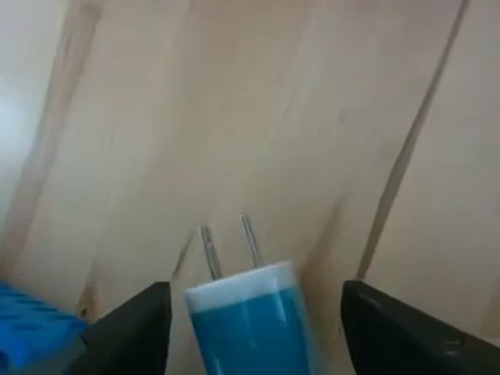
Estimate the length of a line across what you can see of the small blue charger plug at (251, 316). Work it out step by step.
True span ~ 2.8 cm
Edges: (195, 333), (302, 302)
Span in the image = sqrt((302 - 195)**2 + (333 - 302)**2) = 111 px
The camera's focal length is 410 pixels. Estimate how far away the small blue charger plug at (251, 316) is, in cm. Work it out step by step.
Distance = focal length * true span / span in the image = 410 * 2.8 / 111 = 10.3 cm
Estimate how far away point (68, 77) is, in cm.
15.7
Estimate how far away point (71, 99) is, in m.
0.16
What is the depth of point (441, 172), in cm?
11.8
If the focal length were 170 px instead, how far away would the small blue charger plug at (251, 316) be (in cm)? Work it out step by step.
Distance = focal length * true span / span in the image = 170 * 2.8 / 111 = 4.3 cm
